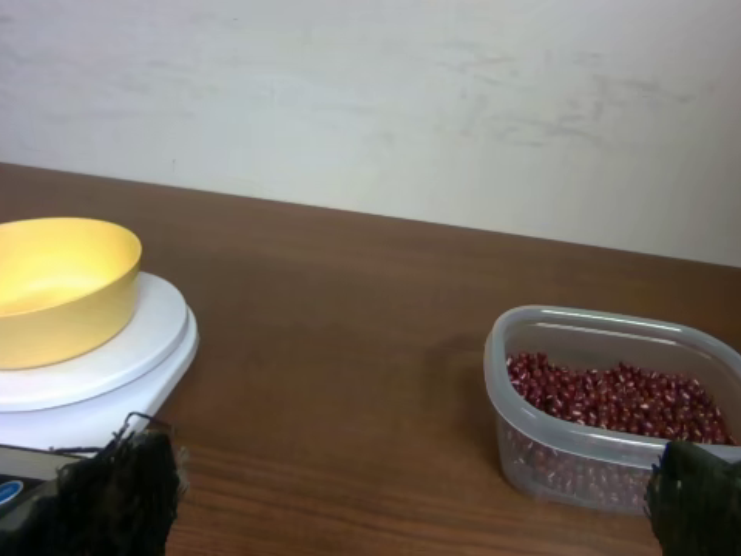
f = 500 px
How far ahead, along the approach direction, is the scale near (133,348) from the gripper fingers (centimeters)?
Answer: It's 19.0 cm.
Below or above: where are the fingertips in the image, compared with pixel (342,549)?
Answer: In the image, the fingertips are above pixel (342,549).
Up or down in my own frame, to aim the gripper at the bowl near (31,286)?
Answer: It's down.
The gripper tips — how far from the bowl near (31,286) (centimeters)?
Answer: Approximately 36.1 cm.
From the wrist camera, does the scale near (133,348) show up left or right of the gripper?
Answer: Confirmed: left.
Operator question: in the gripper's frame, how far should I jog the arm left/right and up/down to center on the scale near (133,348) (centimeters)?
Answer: Move 17.9 cm left and 9.8 cm down.
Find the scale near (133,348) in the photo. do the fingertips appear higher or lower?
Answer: In the photo, the fingertips appear lower than the scale near (133,348).
